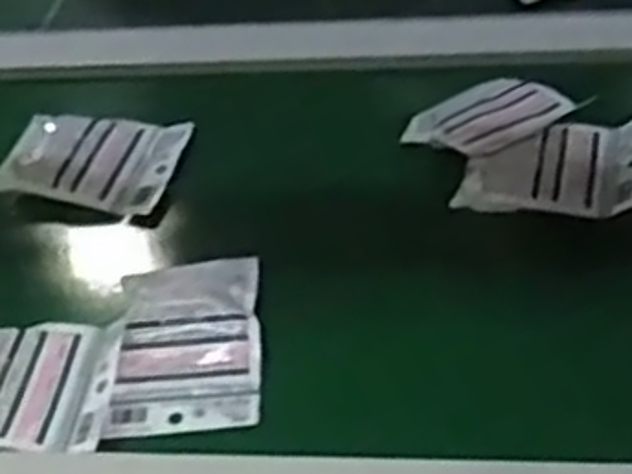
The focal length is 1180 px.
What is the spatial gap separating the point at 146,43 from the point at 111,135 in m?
0.226

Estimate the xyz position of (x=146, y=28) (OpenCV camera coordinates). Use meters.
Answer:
(-0.156, -0.191, 1.110)

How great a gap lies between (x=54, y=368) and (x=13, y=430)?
0.050 m

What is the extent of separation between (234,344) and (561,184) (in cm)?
24.5

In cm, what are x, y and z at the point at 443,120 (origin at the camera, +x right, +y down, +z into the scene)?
(9.1, -8.3, 83.4)

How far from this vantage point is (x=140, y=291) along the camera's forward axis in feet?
2.531

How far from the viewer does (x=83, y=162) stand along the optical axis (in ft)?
2.890

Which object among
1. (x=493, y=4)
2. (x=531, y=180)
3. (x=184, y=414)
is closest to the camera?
(x=184, y=414)

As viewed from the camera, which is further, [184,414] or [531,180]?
[531,180]

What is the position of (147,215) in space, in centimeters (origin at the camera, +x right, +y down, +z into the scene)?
(-12.0, -1.5, 85.3)

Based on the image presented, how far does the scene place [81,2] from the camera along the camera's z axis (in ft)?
3.681

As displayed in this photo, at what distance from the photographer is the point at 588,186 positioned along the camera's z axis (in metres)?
0.783

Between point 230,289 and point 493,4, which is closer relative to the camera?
point 230,289

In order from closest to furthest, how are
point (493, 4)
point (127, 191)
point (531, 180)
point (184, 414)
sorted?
point (184, 414) < point (531, 180) < point (127, 191) < point (493, 4)

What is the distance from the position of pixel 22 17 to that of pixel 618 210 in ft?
2.046

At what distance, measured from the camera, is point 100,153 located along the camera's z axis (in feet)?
2.916

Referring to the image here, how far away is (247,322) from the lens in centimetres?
73.7

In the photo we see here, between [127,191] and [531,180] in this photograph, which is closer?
[531,180]

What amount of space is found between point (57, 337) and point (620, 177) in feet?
1.254

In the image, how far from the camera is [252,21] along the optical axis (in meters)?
1.080

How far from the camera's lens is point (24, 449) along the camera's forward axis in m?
0.701

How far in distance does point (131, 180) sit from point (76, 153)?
0.045 metres

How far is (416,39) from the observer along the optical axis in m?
1.023
